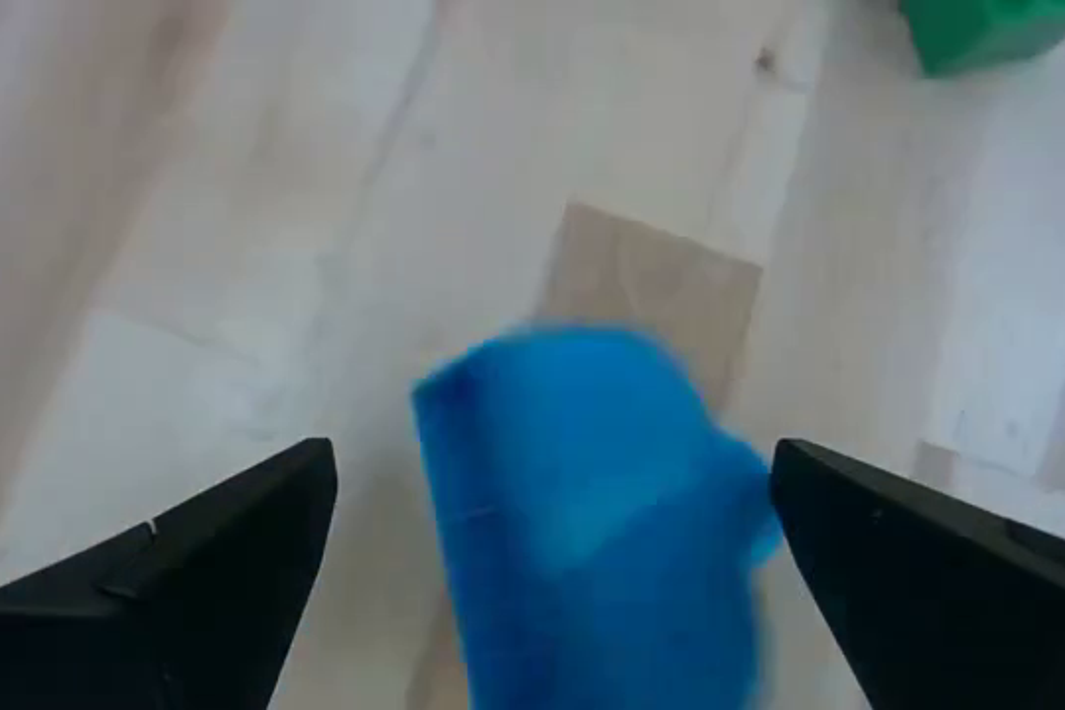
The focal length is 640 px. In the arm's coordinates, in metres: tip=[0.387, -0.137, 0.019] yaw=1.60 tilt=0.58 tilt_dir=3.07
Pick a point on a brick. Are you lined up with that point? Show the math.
Brick: pixel (588, 501)
Where the gripper would land: (561, 472)
Error right in the picture: about 0.004 m
Error up in the picture: about -0.005 m
Picture right, in the arm's axes = (cos(yaw), sin(yaw)) = (cos(1.60), sin(1.60)) = (-0.029, 1.000)
Picture up, in the arm's axes = (-sin(yaw), cos(yaw)) = (-1.000, -0.029)
Move = error right * picture right + error up * picture up = 0.004 * (-0.029, 1.000) + (-0.005) * (-1.000, -0.029) = (0.005, 0.004) m
Goal = tip + move = (0.387, -0.137) + (0.005, 0.004) = (0.392, -0.133) m
Distance to move = sqrt(0.005^2 + 0.004^2) = 0.006 m
Lined up (within 0.02 m)? 0.006 < 0.02, so yes
